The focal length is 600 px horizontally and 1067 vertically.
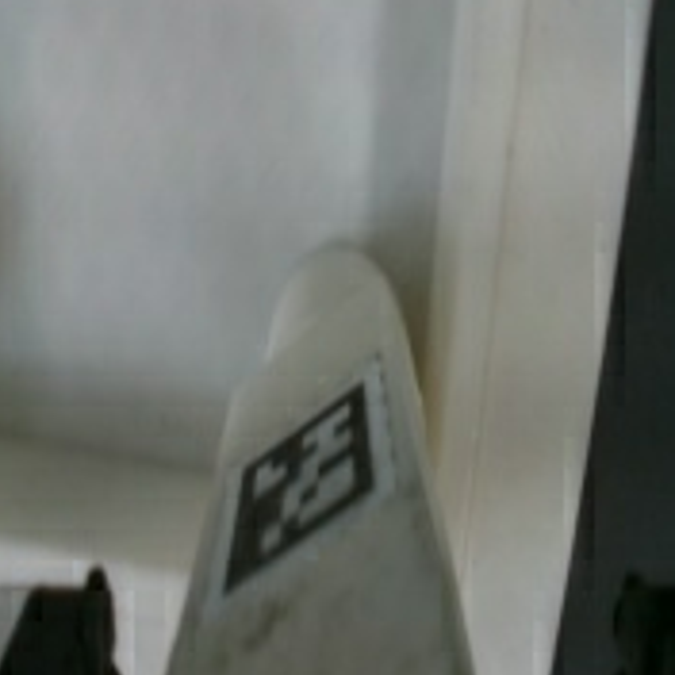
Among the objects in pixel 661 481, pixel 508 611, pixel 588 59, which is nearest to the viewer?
pixel 588 59

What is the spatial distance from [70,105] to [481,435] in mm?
93

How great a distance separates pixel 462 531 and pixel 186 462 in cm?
6.4

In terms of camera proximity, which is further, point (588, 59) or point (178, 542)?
point (178, 542)

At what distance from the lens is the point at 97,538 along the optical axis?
0.416 feet

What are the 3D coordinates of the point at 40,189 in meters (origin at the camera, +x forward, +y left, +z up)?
(0.131, 0.065, 0.018)

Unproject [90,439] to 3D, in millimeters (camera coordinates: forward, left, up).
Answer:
(141, 58, -13)

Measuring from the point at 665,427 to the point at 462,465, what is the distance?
0.06m

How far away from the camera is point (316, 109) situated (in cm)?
12.9

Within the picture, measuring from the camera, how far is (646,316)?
141 mm

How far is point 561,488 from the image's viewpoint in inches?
4.65

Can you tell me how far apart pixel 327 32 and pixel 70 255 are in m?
0.06

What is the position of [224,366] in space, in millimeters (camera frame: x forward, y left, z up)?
(138, 26, -4)

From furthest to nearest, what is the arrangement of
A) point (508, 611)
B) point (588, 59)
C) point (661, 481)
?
point (661, 481) → point (508, 611) → point (588, 59)

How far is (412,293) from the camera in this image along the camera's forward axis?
0.14m

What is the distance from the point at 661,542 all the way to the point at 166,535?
0.388 ft

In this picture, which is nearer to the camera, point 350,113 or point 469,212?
point 469,212

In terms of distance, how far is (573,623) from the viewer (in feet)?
0.51

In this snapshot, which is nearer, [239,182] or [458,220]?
[458,220]

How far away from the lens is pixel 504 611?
0.12 m

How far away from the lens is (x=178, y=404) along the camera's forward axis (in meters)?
0.14

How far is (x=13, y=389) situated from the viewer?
0.14 metres
